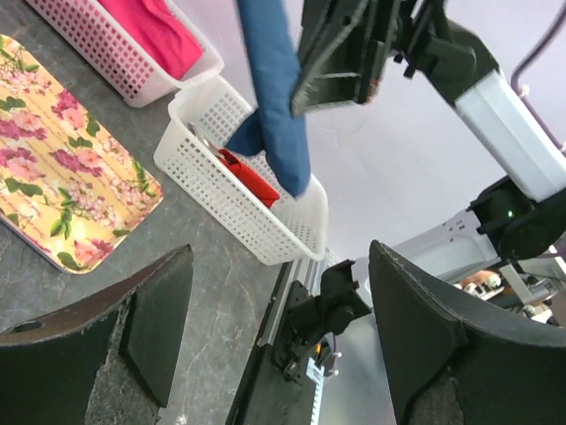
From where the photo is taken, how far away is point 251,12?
205 millimetres

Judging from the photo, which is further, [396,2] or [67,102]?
[67,102]

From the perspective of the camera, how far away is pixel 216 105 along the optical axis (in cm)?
75.9

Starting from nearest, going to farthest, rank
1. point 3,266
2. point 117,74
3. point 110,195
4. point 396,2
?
point 396,2 < point 3,266 < point 110,195 < point 117,74

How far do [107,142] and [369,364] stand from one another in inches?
25.25

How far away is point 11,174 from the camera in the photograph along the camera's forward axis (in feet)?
1.35

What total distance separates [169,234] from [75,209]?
0.14m

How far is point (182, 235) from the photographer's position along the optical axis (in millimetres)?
575

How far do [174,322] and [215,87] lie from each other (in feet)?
2.23

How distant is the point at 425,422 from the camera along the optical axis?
0.09 metres

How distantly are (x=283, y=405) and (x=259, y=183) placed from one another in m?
0.41

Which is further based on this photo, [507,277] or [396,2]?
[507,277]

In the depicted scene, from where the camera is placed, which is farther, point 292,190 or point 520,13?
point 520,13

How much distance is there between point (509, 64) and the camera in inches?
26.69

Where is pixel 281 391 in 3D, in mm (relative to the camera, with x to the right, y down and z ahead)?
(-3, 254, 552)

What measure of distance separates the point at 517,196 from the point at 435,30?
9.76 inches

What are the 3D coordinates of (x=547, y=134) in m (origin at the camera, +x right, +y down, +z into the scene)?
(0.287, -0.084, 0.413)

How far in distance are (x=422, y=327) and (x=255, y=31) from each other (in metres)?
0.18

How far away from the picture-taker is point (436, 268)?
1.728ft

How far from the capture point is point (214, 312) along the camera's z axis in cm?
54.3

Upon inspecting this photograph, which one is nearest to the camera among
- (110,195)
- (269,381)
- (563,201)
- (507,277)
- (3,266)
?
(3,266)

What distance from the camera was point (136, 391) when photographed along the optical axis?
0.304 feet

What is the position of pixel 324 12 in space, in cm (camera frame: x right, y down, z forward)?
(3.1, -14.8, 28.1)
